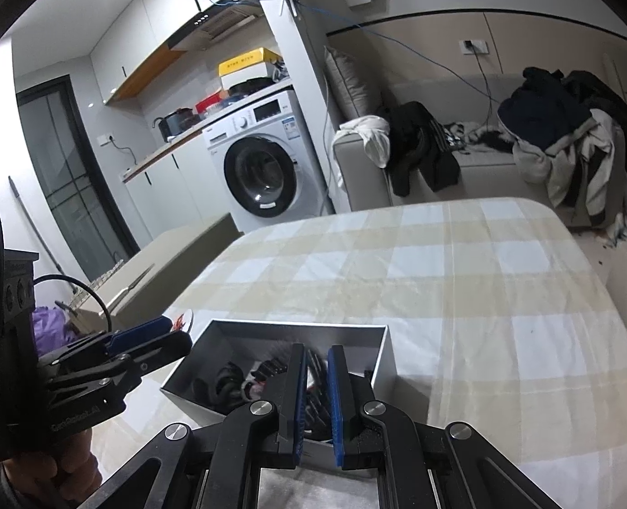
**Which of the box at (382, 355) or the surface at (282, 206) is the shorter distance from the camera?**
box at (382, 355)

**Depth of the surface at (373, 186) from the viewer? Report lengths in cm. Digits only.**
111.9

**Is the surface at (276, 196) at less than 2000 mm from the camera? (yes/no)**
yes

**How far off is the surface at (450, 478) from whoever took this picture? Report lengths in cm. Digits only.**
4.7

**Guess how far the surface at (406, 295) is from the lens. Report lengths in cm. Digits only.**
31.0

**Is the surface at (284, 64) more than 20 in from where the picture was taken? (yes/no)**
yes

